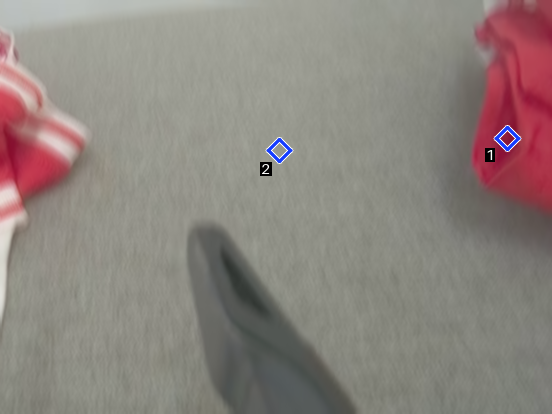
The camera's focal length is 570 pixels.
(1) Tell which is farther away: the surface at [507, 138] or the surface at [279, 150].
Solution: The surface at [279, 150].
